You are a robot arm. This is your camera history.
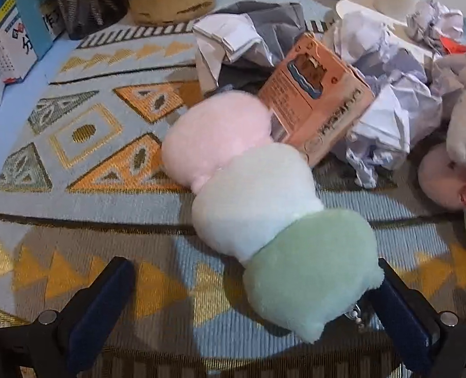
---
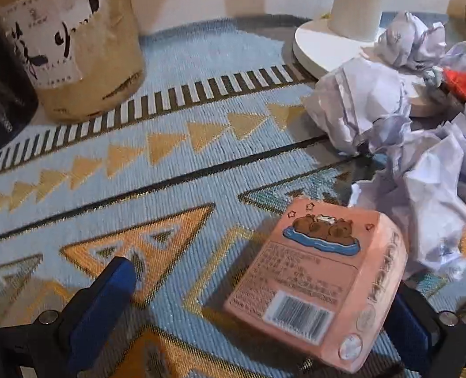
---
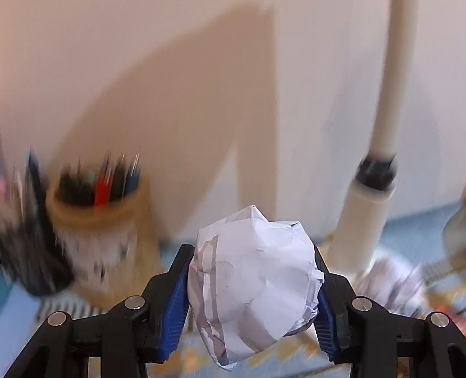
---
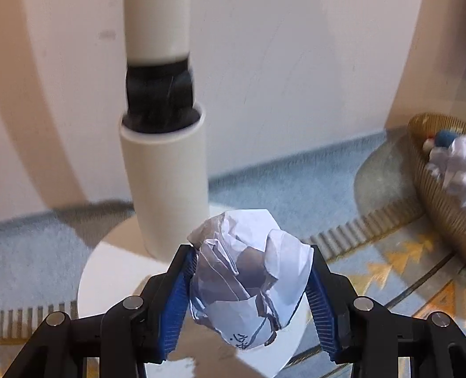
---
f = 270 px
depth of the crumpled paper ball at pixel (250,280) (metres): 0.09
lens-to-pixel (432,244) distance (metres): 0.19
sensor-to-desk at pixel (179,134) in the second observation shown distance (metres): 0.16
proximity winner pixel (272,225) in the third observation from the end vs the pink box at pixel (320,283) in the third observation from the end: pink box at pixel (320,283) in the third observation from the end
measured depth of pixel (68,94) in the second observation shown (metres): 0.15
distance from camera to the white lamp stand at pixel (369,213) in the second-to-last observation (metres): 0.22
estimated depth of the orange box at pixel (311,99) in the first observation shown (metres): 0.11
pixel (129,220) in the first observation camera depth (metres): 0.12
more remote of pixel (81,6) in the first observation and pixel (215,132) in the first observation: pixel (81,6) in the first observation
